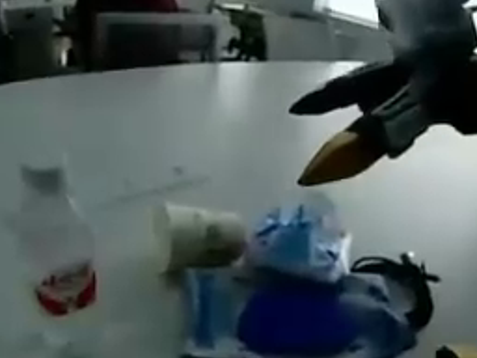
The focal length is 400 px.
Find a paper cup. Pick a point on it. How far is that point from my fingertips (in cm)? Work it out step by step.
Where the fingertips would meet: pixel (221, 318), depth ≈ 12.4 cm
Paper cup: pixel (196, 235), depth ≈ 39.7 cm
Forward = object depth - fingertip depth = 39.7 - 12.4 = 27.3 cm
Right of the fingertips ≈ -3.1 cm
Down from the fingertips ≈ 2.1 cm
Distance = √(forward² + right² + down²) = √(27.3² + (-3.1)² + 2.1²) = 27.6 cm
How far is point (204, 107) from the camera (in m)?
0.84
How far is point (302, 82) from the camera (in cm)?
106.9
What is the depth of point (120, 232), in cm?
46.8
